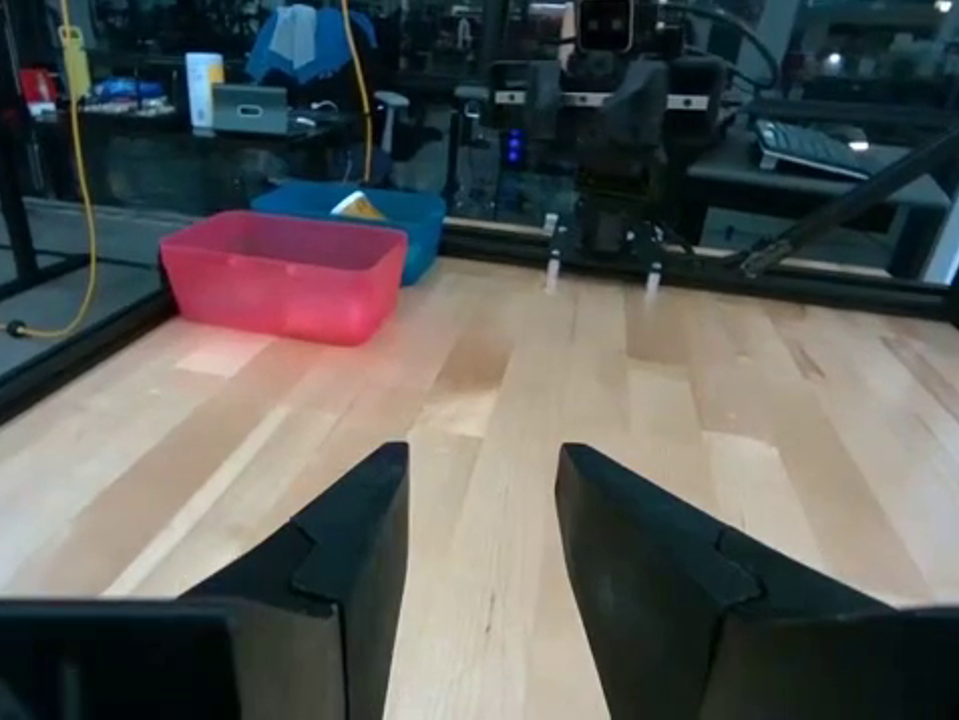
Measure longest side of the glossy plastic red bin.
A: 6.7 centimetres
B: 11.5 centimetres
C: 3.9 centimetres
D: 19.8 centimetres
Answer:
D: 19.8 centimetres
